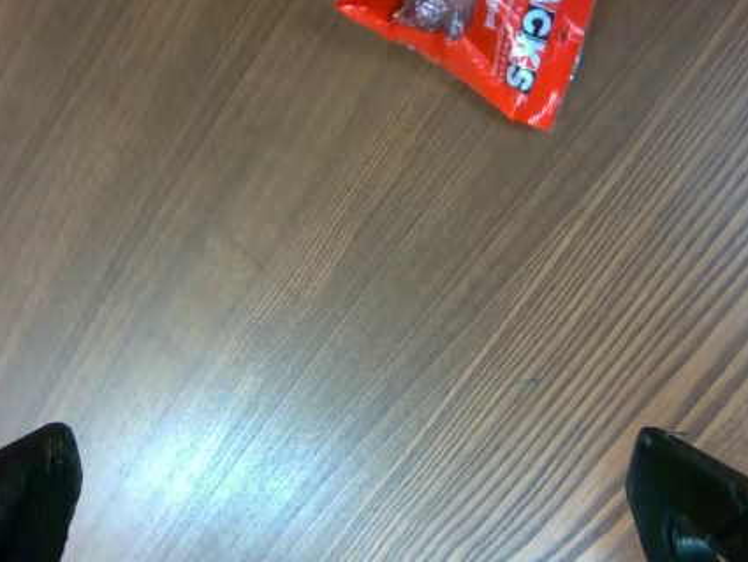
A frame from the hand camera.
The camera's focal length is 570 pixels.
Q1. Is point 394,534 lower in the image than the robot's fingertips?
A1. yes

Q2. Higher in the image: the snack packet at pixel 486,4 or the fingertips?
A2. the snack packet at pixel 486,4

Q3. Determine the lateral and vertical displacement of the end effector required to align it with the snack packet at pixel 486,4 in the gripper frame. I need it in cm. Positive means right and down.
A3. [8.0, -6.0]

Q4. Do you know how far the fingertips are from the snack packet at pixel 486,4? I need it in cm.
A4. 32.5

